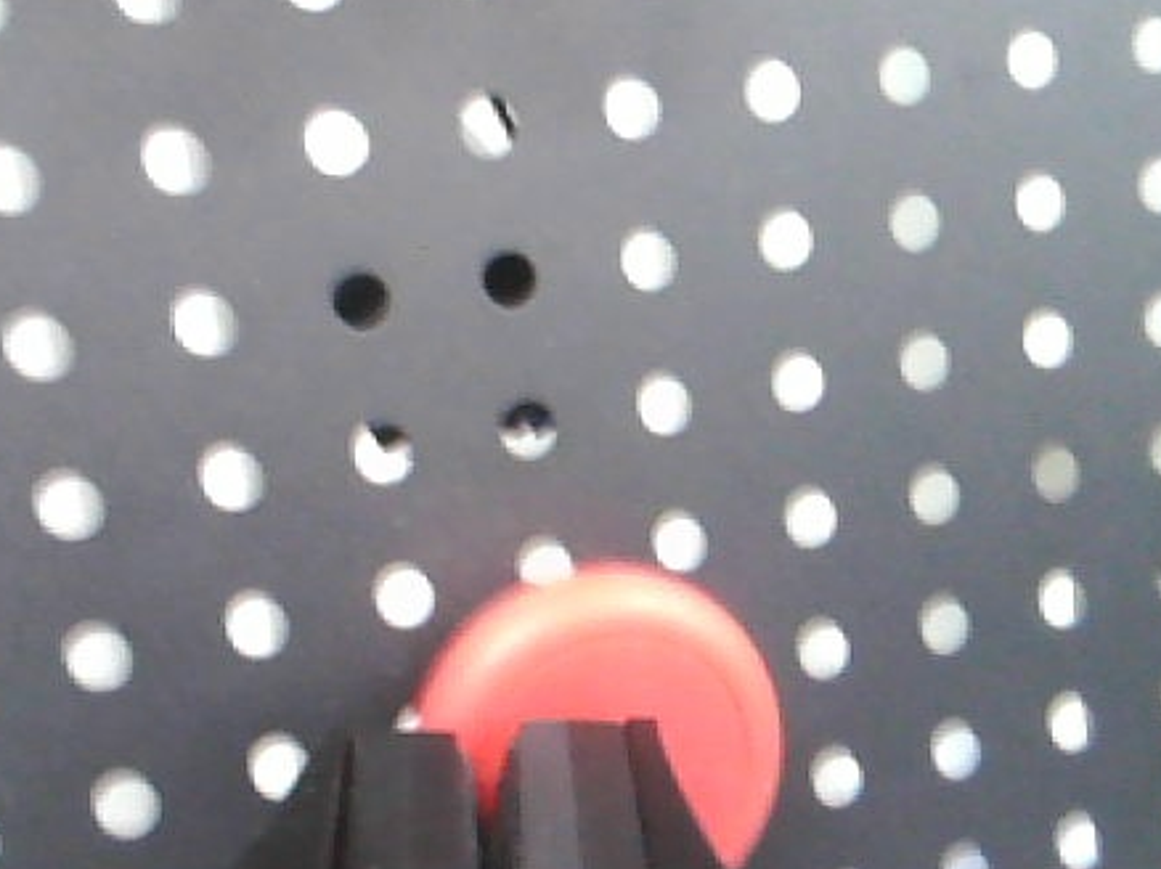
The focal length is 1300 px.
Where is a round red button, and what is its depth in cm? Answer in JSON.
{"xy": [634, 671], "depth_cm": 13.5}
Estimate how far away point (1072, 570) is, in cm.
16.1
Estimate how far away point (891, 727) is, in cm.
15.8
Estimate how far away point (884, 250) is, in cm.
15.0
